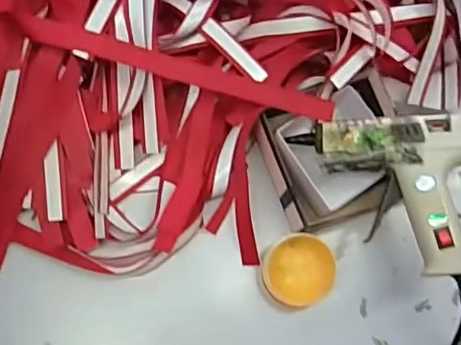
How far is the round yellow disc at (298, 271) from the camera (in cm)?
39.2
